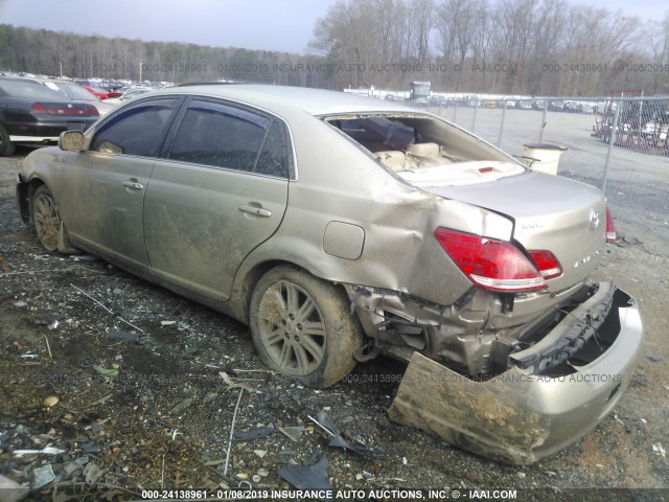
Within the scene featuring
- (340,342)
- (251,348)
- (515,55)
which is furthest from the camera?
(515,55)

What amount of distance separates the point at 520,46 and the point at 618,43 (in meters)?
6.50

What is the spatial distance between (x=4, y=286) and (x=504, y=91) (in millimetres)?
35642

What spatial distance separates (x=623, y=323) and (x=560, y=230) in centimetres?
82

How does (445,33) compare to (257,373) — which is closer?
(257,373)

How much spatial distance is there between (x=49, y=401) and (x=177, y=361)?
0.72 meters

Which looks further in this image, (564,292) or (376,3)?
(376,3)

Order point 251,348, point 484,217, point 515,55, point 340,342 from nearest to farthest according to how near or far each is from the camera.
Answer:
point 484,217, point 340,342, point 251,348, point 515,55

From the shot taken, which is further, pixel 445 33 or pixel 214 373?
pixel 445 33

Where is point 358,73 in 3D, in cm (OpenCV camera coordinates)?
(175, -1315, 3769)

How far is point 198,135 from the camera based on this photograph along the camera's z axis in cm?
340

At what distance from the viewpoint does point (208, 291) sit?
332cm

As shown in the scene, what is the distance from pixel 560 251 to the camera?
93.7 inches

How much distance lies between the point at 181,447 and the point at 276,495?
0.55 meters

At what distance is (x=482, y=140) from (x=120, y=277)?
3174mm

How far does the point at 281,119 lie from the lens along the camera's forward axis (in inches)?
118

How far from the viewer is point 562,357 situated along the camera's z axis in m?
2.42

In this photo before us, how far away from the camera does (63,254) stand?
4.76m

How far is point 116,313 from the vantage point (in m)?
3.76

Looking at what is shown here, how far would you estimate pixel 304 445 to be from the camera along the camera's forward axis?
8.21 ft

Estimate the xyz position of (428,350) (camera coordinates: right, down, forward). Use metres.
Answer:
(0.45, 0.48, 2.45)

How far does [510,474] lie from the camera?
7.93ft

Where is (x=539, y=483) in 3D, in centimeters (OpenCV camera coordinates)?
(96, 109, 238)
